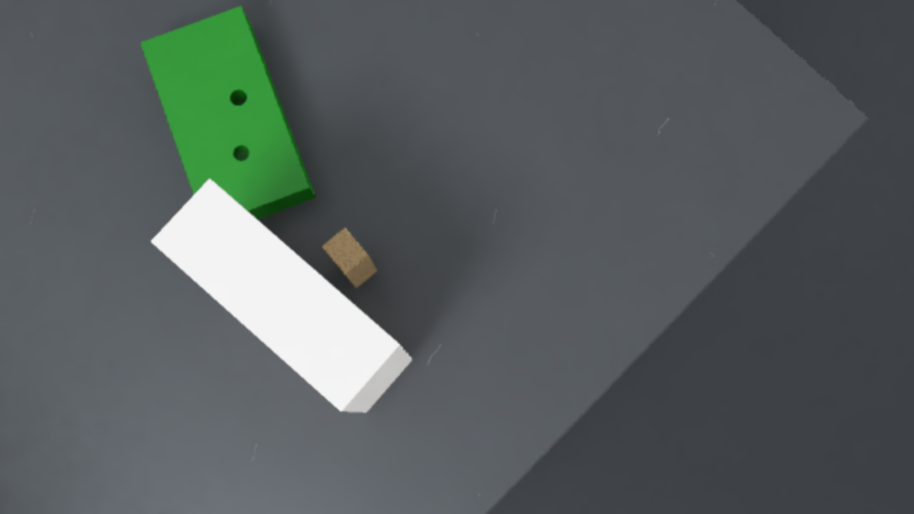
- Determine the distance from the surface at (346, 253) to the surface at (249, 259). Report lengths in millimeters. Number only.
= 106
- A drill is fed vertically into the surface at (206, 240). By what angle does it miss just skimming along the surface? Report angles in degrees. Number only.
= 90
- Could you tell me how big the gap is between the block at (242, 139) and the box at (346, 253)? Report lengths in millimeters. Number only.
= 57
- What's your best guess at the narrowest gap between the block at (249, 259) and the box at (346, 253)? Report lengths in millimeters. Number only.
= 14
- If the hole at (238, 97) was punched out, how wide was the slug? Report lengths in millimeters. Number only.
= 15
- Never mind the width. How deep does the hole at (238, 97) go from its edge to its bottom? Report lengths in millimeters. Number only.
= 22
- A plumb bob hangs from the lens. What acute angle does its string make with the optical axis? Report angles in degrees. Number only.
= 10
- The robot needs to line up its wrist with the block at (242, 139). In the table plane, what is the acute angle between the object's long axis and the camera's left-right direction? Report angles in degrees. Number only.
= 69
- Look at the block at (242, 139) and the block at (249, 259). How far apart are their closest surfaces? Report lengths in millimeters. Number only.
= 7
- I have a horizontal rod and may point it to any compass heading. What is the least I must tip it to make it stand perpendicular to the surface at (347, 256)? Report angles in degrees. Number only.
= 90
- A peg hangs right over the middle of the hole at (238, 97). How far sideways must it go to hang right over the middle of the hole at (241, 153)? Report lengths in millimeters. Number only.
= 50
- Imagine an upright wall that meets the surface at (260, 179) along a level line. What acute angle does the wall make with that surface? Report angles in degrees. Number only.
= 90
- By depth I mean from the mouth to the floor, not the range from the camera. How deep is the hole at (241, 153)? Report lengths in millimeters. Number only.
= 13
